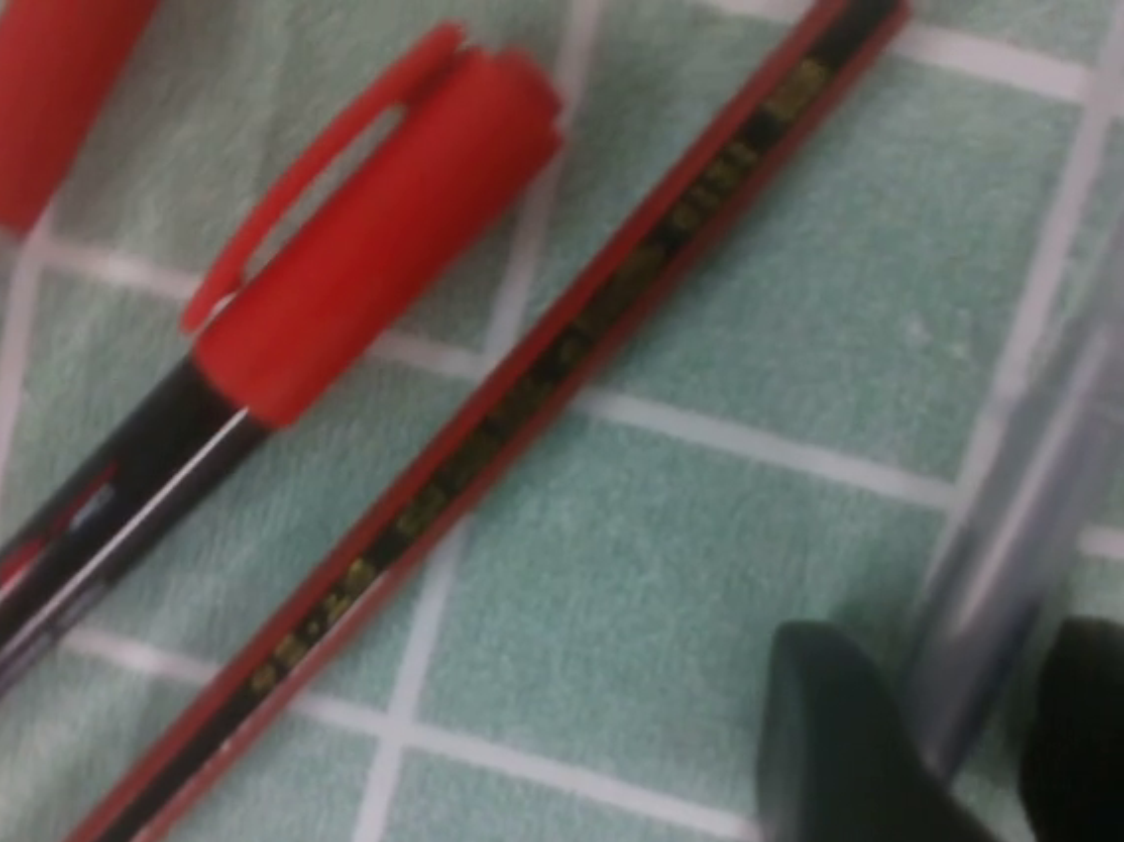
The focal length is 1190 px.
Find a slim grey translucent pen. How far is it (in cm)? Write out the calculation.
Location: (1011, 549)
Endpoints: (986, 476), (1084, 524)
Span in pixels = √((1084 − 986)² + (524 − 476)²) = 109 px
Real span ≈ 1.0 cm
Distance from the camera = focal length × real span ÷ span in pixels = 1190 × 1.0 ÷ 109 = 10.9 cm
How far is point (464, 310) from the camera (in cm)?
12.0
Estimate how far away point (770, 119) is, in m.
0.109
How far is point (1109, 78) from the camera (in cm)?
11.1
